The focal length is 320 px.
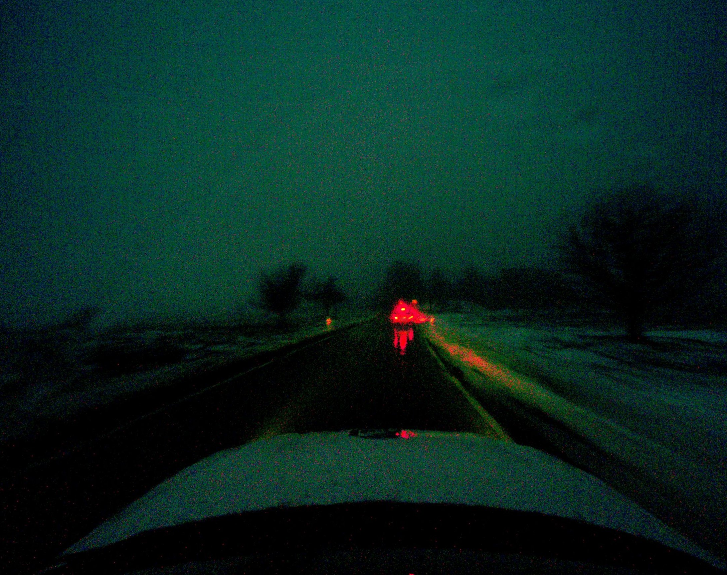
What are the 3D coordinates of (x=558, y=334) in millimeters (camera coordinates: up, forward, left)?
(-2318, 15559, -9658)

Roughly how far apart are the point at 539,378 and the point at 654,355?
6072 mm

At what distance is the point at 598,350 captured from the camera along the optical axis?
1010 cm

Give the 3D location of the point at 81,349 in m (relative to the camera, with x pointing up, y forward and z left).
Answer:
(-3.14, 16.47, 14.20)

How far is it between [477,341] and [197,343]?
14.6 metres

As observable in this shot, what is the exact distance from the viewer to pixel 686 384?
5.98m

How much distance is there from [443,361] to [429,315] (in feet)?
38.7

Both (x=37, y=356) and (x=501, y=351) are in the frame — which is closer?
(x=501, y=351)

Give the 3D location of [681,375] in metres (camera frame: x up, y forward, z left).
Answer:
(-1.89, 6.70, -6.87)

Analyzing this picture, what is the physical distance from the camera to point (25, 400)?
20.4 feet

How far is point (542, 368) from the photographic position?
23.5ft

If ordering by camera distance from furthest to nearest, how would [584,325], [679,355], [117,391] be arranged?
[584,325] → [679,355] → [117,391]

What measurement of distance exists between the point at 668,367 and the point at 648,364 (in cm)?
44

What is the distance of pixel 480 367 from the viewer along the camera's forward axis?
8.15m

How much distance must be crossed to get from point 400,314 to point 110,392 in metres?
22.2

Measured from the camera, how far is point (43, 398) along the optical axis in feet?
20.8

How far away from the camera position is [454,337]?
14590mm

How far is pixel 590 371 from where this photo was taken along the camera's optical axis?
734 cm

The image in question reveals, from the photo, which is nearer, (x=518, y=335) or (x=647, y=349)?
(x=647, y=349)

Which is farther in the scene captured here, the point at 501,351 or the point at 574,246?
the point at 574,246

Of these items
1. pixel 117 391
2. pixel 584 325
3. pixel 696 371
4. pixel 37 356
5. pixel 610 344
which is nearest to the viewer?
pixel 117 391

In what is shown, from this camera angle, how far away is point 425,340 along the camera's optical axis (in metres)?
14.7

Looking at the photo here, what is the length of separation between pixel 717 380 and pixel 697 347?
522 centimetres
